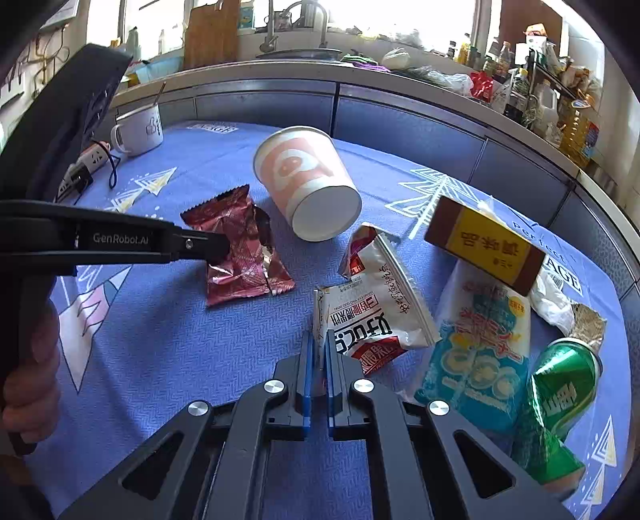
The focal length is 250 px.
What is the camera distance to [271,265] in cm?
16.9

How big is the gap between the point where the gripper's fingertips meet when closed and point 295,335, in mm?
18

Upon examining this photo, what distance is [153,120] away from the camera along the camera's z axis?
299 mm

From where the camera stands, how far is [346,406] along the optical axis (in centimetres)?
7.5

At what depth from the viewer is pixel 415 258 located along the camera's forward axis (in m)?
0.179

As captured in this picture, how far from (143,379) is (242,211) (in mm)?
138

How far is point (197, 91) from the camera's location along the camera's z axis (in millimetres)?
446

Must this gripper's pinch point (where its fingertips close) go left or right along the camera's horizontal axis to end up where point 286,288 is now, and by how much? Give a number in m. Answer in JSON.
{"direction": "left", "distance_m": 0.020}

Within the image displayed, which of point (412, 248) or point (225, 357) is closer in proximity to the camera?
point (225, 357)

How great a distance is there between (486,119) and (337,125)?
0.370 metres

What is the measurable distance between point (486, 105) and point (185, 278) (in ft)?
3.510

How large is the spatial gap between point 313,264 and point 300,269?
0.010 m

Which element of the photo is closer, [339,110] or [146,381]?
[146,381]

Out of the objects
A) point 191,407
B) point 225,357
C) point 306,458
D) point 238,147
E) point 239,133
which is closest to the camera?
point 191,407

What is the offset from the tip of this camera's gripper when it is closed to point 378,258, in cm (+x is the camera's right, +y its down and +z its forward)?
(3.6, -4.7, 1.3)

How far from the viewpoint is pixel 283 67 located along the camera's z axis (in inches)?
15.65

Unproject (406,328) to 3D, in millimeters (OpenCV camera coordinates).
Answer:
(47, 27, 119)

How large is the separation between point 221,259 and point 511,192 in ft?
2.412

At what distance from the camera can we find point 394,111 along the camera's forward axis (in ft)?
1.446

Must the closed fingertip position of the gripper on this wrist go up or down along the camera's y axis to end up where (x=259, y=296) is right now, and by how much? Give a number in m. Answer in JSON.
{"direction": "up", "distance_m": 0.023}

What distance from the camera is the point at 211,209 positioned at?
0.169 meters

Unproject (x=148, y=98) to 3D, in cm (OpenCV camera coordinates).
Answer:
(-48.6, -51.6, 44.3)

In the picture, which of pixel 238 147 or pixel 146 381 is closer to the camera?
pixel 146 381

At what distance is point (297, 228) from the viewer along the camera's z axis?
0.542ft

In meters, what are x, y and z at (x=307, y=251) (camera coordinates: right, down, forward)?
(-0.006, -0.018, 0.183)

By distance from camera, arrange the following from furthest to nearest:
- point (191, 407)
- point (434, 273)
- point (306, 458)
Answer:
point (434, 273) > point (306, 458) > point (191, 407)

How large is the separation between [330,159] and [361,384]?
0.497 ft
